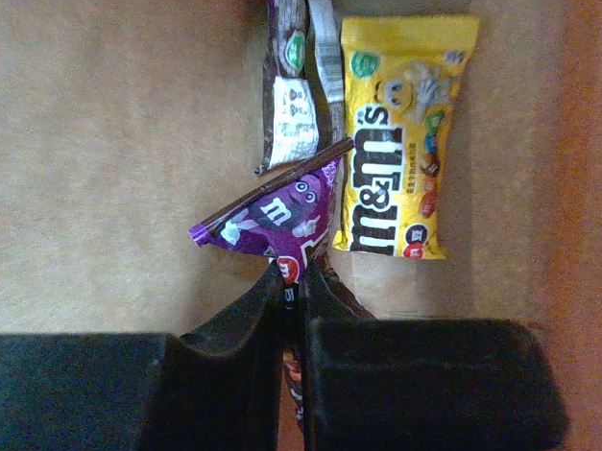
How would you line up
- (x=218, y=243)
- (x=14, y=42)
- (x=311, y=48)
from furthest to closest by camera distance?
(x=311, y=48) > (x=218, y=243) > (x=14, y=42)

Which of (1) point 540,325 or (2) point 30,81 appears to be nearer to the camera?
(2) point 30,81

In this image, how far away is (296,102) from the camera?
17.4cm

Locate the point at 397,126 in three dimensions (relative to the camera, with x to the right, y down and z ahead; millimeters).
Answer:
(50, -51, 192)

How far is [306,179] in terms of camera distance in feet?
0.455

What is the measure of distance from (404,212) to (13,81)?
170 millimetres

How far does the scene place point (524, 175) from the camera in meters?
0.189

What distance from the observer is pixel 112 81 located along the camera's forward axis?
0.378ft

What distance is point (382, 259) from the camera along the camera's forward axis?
23.0 centimetres

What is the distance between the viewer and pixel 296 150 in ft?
0.599

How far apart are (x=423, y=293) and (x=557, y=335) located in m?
0.072

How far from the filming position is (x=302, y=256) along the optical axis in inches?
5.26

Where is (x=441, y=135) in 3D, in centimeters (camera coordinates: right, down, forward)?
(7.3, -4.7, 19.3)

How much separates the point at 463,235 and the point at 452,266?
2.0cm

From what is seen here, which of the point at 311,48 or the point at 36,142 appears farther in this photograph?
the point at 311,48

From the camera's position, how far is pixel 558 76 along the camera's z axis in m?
0.169

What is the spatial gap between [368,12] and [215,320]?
17.2 centimetres

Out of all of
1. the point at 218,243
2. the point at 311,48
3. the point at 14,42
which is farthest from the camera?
the point at 311,48

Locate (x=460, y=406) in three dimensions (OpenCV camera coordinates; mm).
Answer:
(13, 14, 29)

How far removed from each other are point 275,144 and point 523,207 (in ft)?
0.436

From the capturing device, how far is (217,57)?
150mm

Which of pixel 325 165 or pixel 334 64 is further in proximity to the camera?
pixel 334 64

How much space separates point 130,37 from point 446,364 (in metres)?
0.127
